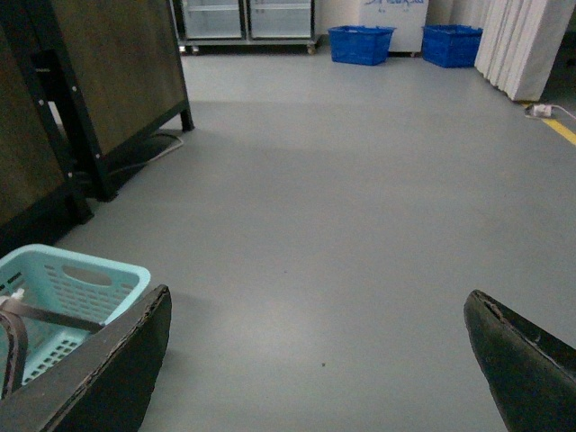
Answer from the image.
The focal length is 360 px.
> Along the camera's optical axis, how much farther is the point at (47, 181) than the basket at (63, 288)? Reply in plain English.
The gap is 25.9 cm.
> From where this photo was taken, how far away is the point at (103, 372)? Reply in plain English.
Depth: 6.9 cm.
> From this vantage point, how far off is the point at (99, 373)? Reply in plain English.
Depth: 6.8 cm.
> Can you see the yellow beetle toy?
No.
